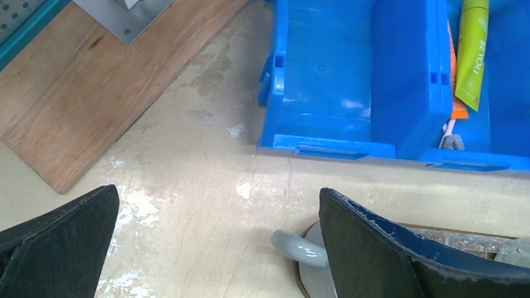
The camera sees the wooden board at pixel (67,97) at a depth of 37.7 cm.
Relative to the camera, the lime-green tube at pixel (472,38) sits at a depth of 39.9 cm.
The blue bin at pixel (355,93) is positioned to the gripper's right.
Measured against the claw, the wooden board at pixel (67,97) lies left.
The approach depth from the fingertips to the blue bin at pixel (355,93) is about 23.4 cm.
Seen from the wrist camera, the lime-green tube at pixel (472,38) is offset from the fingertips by 29.2 cm right.
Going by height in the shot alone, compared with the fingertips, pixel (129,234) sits lower.
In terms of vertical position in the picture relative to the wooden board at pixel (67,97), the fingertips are further down.
